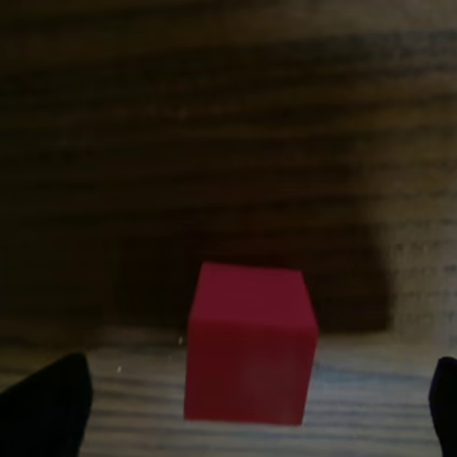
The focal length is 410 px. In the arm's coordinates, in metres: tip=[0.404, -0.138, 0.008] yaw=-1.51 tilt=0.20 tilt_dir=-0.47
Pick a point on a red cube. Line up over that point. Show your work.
Red cube: pixel (248, 343)
Where the gripper would land: (256, 381)
Gap right in the image ≈ -0.002 m
Gap up in the image ≈ 0.018 m
Image right, in the arm's axes = (cos(yaw), sin(yaw)) = (cos(-1.51), sin(-1.51)) = (0.061, -0.998)
Image up, in the arm's axes = (-sin(yaw), cos(yaw)) = (0.998, 0.061)
Move = gap right · image right + gap up · image up = -0.002 · (0.061, -0.998) + 0.018 · (0.998, 0.061) = (0.018, 0.003) m
New position = tip + move = (0.404, -0.138) + (0.018, 0.003) = (0.422, -0.135) m
Length of the move = √(0.018² + 0.003²) = 0.018 m
Lined up already (within 0.02 m)? 0.018 < 0.02, so yes
